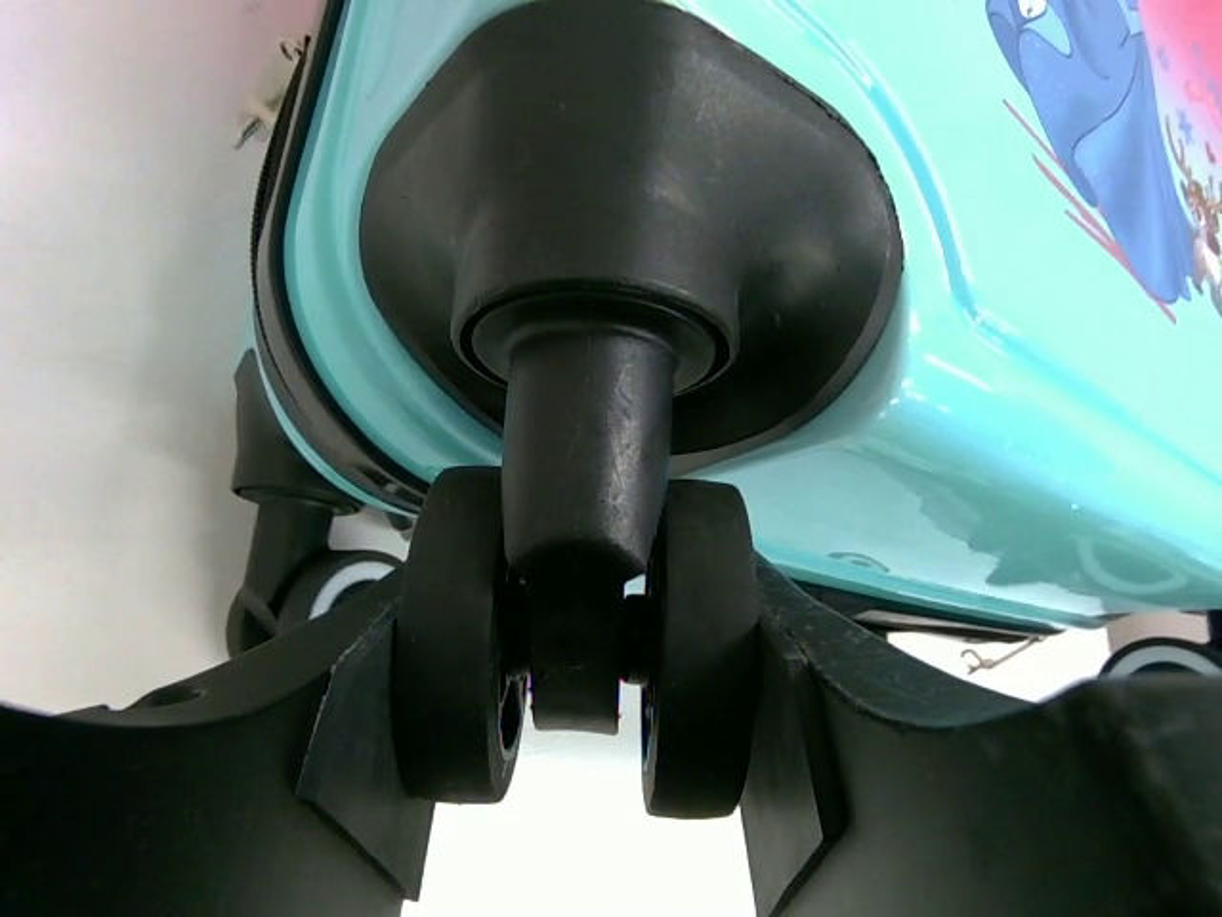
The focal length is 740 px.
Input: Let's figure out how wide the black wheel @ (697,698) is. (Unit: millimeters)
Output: 14 millimeters
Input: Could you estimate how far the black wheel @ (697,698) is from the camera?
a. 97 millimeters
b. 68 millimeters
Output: a.
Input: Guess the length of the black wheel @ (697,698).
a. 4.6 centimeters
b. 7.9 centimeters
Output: a.
